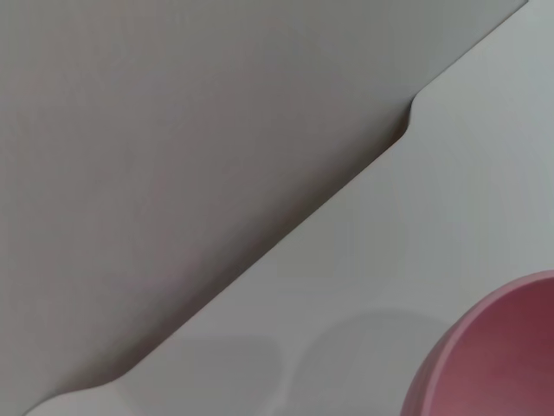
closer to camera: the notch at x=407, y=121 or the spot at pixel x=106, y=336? spot at pixel x=106, y=336
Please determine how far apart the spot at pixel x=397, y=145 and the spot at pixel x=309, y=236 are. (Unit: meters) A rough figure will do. 0.12
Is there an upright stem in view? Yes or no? no
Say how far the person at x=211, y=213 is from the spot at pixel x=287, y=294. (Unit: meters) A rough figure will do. not in frame
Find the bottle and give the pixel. can't see any bottle
